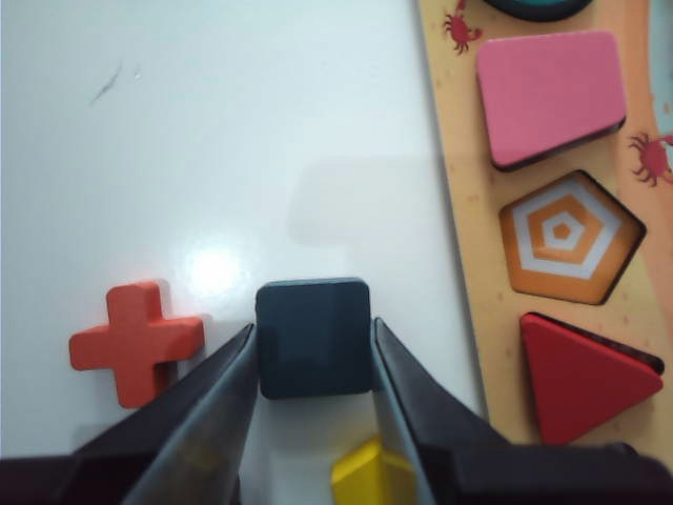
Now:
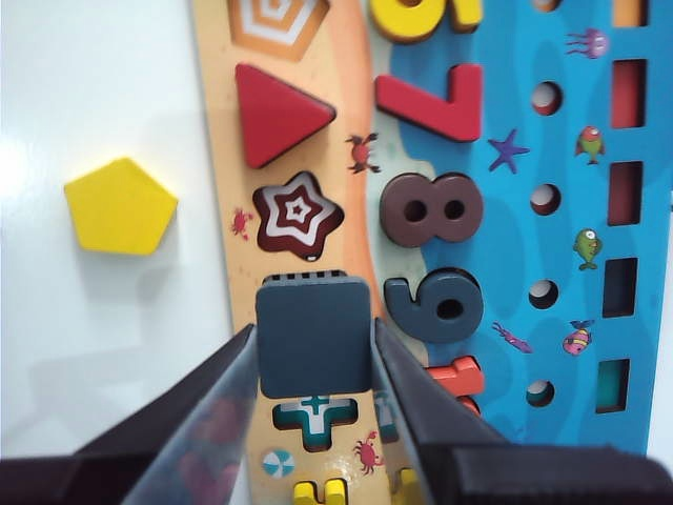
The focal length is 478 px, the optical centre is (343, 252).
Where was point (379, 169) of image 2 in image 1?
out of view
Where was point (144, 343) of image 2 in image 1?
out of view
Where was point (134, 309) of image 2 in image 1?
out of view
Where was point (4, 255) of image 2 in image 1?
out of view
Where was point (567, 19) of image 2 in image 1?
out of view
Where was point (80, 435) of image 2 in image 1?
out of view
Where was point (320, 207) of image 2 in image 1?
hidden
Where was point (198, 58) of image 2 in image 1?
[463, 308]
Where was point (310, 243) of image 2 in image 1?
out of view
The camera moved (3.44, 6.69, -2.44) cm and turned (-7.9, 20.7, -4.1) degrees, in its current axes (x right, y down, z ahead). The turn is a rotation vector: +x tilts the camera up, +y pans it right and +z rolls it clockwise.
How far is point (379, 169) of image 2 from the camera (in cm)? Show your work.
Match in image 1: out of view, so can't triangulate
Estimated depth ≈ 18.2 cm
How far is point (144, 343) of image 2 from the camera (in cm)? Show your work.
Match in image 1: out of view, so can't triangulate
Estimated depth ≈ 18.3 cm
